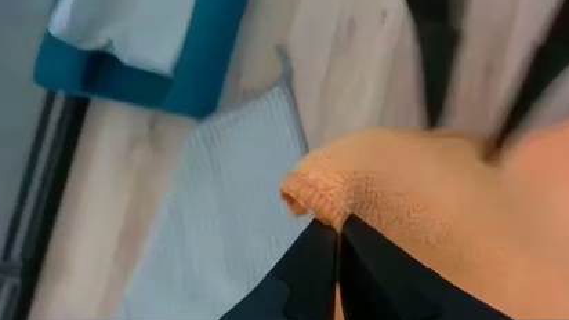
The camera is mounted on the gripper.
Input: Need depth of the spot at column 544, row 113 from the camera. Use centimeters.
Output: 28.2
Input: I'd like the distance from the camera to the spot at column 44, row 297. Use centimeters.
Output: 47.1
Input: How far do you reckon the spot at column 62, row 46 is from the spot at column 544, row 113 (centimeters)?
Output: 42.9
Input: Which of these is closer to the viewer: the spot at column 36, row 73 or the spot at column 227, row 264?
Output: spot at column 227, row 264
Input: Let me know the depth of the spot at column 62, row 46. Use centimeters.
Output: 44.5
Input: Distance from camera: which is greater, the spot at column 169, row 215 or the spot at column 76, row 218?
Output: spot at column 76, row 218
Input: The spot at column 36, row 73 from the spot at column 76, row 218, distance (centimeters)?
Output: 15.1
